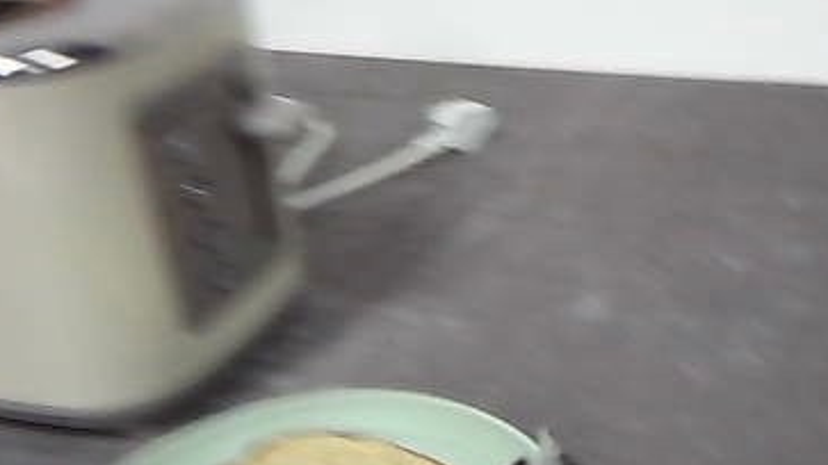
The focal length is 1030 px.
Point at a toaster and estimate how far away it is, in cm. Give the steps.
Pixel: (49, 233)
Endpoints: (47, 1), (52, 418)
Size in pixels = √((52 - 47)² + (418 - 1)²) = 417 px
True size ≈ 17.4 cm
Distance = focal length × true size / size in pixels = 1030 × 17.4 / 417 = 43.0 cm
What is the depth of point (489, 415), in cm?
42.5
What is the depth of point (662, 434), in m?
0.442
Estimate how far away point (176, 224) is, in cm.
42.5
